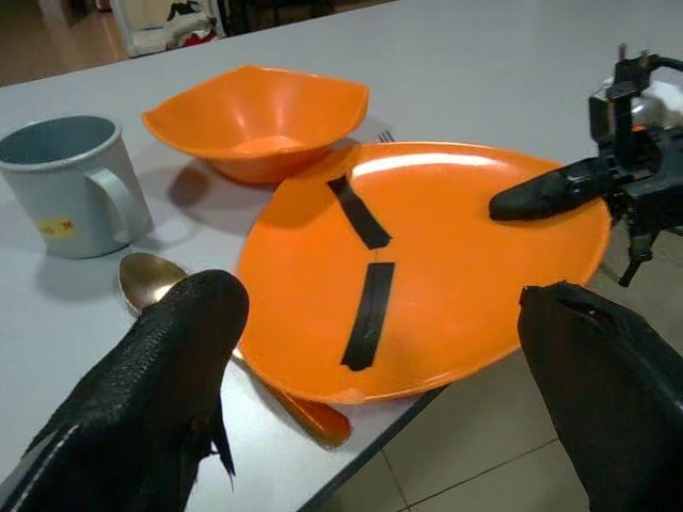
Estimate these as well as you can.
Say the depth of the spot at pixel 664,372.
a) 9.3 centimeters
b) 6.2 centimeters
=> b
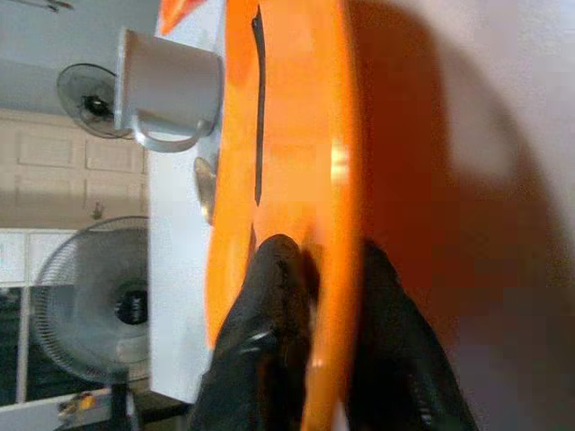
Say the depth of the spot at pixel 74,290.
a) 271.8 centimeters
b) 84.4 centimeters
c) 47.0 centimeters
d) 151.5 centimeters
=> b
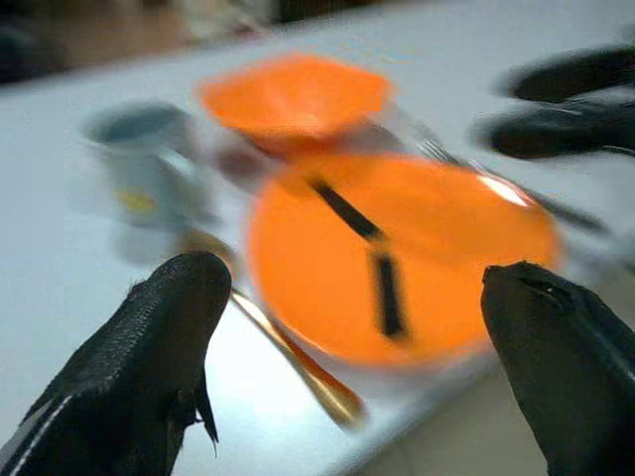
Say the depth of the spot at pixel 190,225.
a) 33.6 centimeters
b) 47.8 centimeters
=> a
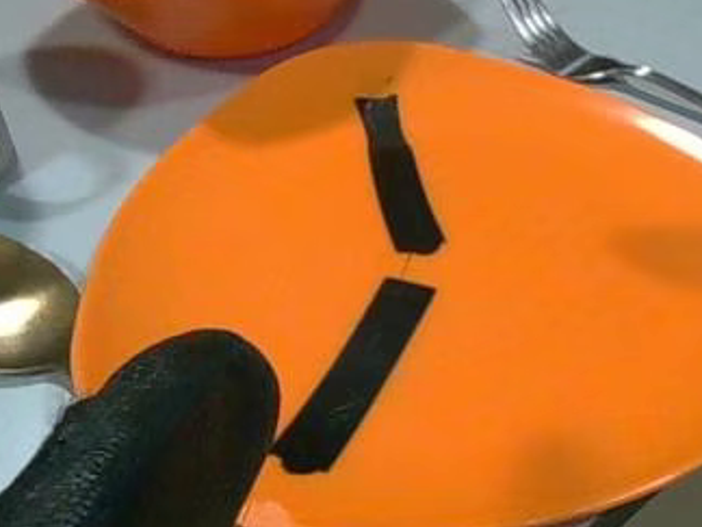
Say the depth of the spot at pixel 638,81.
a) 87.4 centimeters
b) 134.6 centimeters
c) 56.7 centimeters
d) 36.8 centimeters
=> d
